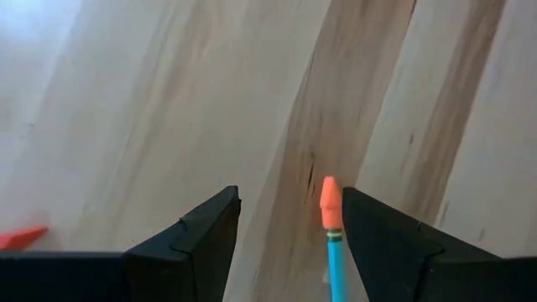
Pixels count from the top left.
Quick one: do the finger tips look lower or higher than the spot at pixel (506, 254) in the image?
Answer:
higher
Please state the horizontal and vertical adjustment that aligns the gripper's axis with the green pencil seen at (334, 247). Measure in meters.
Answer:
right: 0.022, down: 0.036
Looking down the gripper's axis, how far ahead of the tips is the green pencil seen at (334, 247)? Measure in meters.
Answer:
0.015
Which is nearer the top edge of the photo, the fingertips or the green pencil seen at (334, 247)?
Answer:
the fingertips
